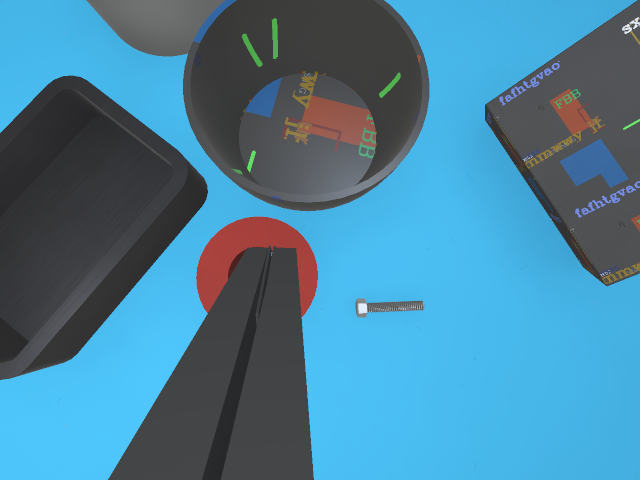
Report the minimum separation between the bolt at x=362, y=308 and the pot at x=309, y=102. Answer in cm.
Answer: 6 centimetres
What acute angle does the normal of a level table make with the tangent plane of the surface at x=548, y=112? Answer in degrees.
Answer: 59 deg
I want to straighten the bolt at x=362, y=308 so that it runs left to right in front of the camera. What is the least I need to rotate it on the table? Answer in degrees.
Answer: 2 deg
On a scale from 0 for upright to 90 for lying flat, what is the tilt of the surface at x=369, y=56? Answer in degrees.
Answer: 11 deg
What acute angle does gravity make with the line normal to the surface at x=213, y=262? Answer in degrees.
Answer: 0 deg
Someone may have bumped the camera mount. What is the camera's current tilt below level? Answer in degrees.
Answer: 82 deg
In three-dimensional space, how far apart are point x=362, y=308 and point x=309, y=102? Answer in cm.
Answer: 13 centimetres
